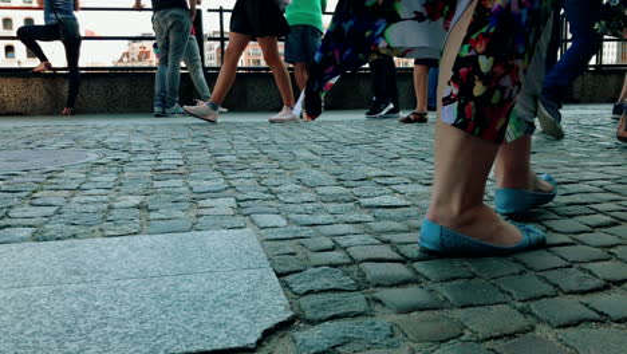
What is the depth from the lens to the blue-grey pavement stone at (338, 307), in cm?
164.8
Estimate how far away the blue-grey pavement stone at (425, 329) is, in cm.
151.6
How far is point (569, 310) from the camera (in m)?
1.598
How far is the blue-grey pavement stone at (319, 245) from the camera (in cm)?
222.5
